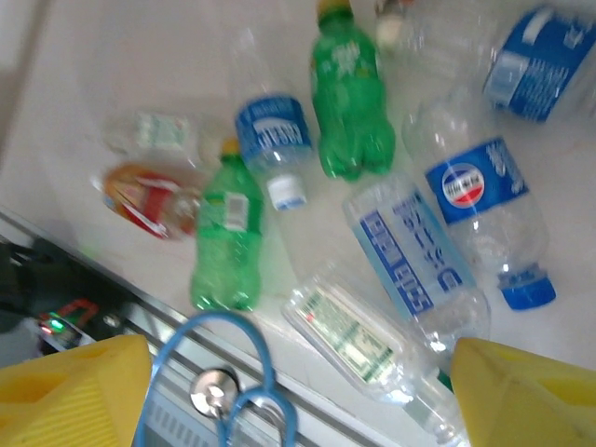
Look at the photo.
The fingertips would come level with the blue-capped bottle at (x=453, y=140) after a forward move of 17.5 cm.
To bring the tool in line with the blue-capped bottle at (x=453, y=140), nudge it right.
